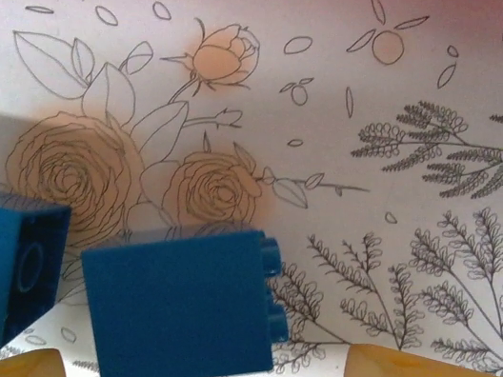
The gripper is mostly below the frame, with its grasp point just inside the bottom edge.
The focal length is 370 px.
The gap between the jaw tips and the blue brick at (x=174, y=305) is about 2.4 centimeters.
